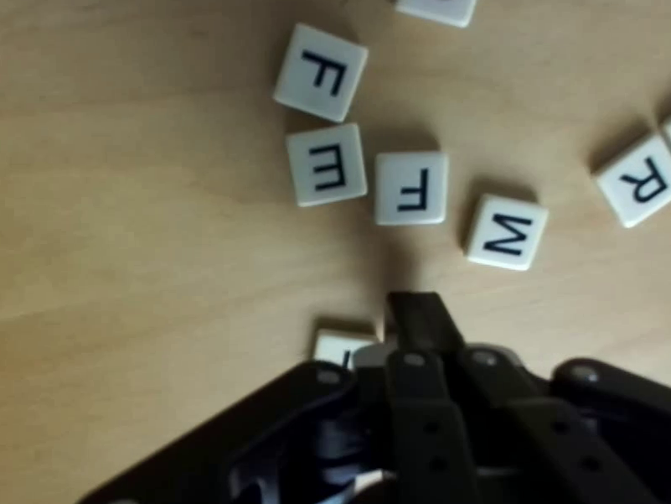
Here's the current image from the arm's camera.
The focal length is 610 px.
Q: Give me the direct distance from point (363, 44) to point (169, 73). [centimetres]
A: 4.8cm
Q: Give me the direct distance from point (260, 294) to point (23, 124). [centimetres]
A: 7.4cm
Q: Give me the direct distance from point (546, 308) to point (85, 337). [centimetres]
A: 13.3cm
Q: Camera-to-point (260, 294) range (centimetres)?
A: 17.2cm
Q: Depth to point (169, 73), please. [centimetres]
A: 14.9cm
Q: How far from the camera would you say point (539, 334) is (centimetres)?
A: 18.5cm
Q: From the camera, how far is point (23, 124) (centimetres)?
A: 15.0cm
